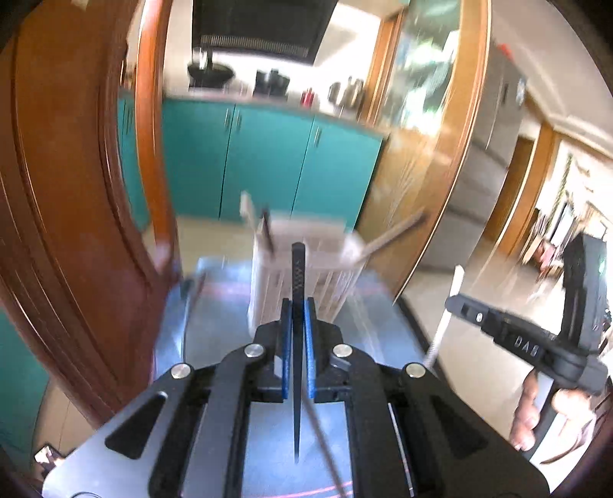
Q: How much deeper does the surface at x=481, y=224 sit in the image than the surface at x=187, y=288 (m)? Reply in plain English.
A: The surface at x=481, y=224 sits 1.044 m further back.
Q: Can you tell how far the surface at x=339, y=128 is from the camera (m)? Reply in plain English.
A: The camera is 1.177 m from the surface at x=339, y=128.
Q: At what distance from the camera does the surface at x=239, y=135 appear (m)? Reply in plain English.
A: Depth: 1.144 m.
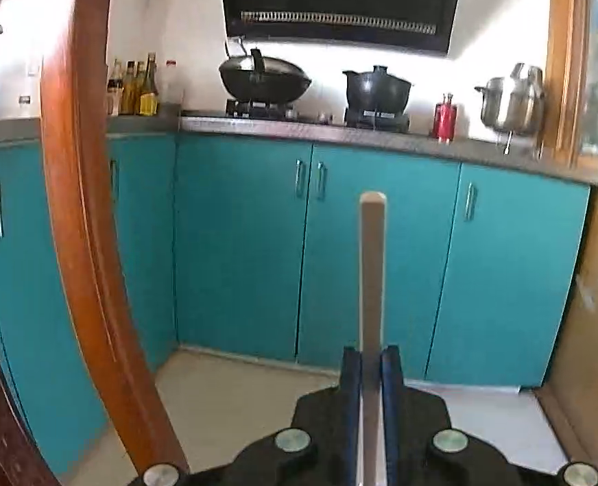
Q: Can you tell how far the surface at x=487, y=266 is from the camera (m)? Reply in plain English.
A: The camera is 1.169 m from the surface at x=487, y=266.
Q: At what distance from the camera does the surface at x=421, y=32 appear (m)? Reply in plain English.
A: Depth: 1.433 m.
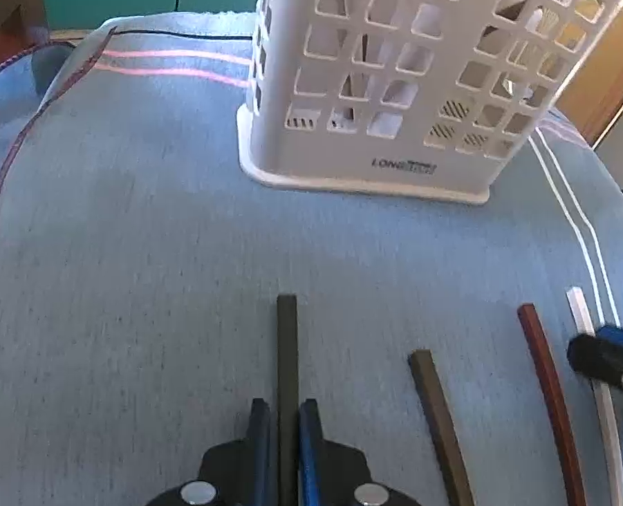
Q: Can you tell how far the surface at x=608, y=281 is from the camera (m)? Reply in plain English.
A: The camera is 0.205 m from the surface at x=608, y=281.
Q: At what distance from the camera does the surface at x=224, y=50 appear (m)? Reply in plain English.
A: Depth: 0.232 m.
